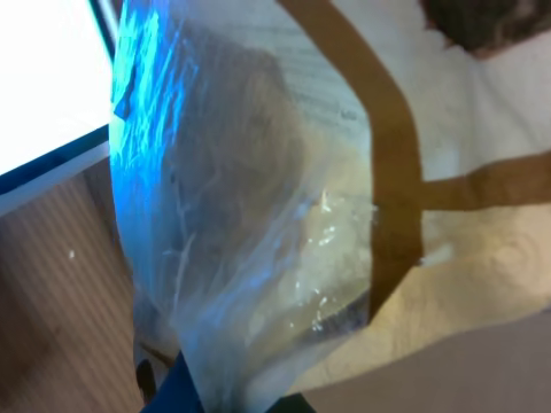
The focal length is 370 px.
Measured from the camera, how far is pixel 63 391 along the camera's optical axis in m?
0.218

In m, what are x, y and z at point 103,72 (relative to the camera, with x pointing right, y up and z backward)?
(-0.073, 0.057, -0.151)

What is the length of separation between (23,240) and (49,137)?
97mm

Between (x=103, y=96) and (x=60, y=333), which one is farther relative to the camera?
(x=60, y=333)

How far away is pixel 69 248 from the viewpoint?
23.0cm

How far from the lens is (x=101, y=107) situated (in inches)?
5.97

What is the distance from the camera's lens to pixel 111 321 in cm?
26.3

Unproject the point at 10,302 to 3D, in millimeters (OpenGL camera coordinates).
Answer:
(-144, -52, -189)

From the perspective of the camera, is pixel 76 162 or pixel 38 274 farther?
pixel 38 274

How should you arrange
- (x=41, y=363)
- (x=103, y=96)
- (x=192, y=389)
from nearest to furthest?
(x=192, y=389) → (x=103, y=96) → (x=41, y=363)

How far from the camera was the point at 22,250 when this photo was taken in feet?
0.648

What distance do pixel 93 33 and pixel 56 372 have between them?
195 millimetres

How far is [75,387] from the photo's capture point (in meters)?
0.227

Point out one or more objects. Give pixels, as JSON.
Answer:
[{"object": "packet", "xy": [335, 195]}]

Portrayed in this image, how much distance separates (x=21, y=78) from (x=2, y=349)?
5.72 inches

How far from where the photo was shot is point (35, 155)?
0.131 meters

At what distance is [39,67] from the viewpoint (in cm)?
12.9

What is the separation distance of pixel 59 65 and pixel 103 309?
0.593 ft
